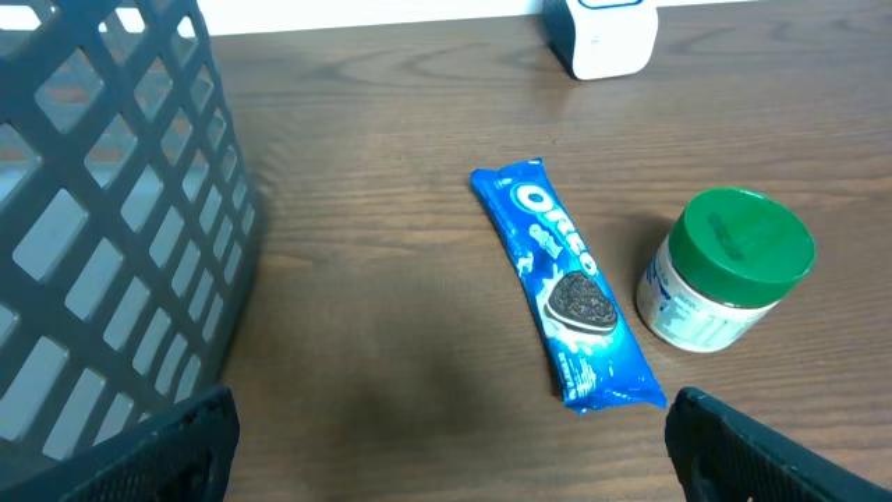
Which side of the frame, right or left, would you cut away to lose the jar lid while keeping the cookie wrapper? right
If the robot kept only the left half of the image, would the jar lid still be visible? no
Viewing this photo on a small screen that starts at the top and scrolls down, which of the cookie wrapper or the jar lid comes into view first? the jar lid
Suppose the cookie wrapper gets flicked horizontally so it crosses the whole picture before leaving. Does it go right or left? left
